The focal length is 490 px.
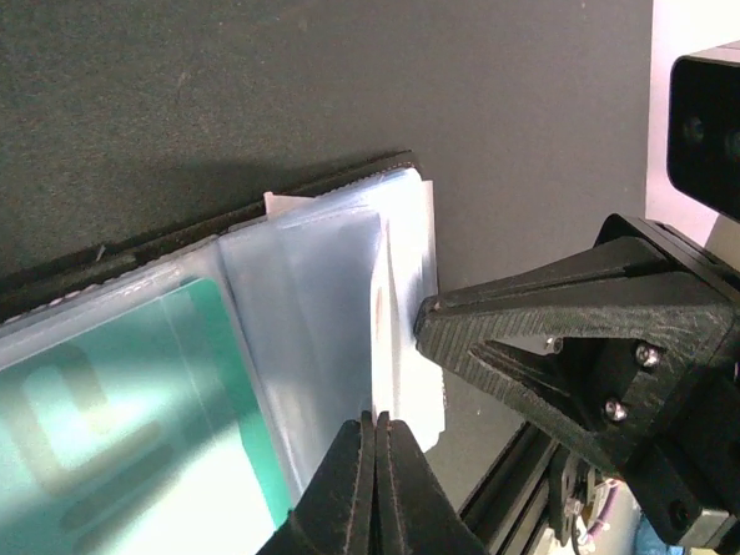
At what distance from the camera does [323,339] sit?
0.390 feet

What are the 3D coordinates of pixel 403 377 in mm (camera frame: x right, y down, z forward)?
(10, 31, 151)

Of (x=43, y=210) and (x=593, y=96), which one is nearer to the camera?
(x=43, y=210)

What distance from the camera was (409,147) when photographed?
6.45 inches

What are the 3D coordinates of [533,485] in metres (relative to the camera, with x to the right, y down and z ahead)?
(0.101, 0.129, 0.301)

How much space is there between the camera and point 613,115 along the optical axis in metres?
0.389

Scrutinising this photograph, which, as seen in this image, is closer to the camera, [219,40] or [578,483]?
[219,40]

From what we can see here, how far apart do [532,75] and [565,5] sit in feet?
0.230

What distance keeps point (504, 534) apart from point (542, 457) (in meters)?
0.061

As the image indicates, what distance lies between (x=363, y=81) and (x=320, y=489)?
0.379 feet

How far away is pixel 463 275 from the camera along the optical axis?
0.203 m

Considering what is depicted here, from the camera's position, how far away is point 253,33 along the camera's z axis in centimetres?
11.0

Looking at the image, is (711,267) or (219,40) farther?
(711,267)

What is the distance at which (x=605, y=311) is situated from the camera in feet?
0.436

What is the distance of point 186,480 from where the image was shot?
0.324 feet

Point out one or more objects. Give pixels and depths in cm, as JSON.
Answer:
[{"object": "teal card", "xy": [109, 434], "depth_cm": 8.6}]

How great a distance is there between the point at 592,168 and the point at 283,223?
11.90 inches

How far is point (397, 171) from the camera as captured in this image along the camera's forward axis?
0.491 feet
